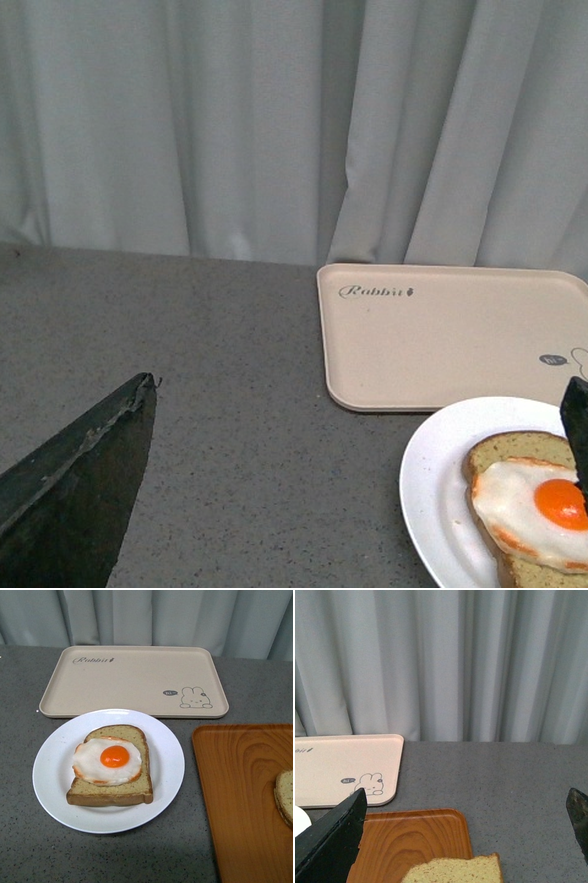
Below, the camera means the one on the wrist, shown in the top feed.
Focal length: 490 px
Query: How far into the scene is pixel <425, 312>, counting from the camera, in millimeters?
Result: Measured from the camera, pixel <425, 312> is 603 millimeters away.
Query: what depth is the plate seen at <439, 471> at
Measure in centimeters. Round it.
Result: From the viewpoint of this photo, the plate seen at <439, 471> is 39 centimeters away.
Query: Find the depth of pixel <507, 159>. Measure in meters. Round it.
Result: The estimated depth of pixel <507, 159> from the camera is 0.60 meters.
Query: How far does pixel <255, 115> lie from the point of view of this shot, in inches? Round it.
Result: The range from the camera to pixel <255, 115> is 23 inches.
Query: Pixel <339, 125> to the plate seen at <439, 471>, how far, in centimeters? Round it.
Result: The Euclidean distance from pixel <339, 125> to the plate seen at <439, 471> measures 41 centimeters.
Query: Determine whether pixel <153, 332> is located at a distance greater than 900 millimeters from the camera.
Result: nope
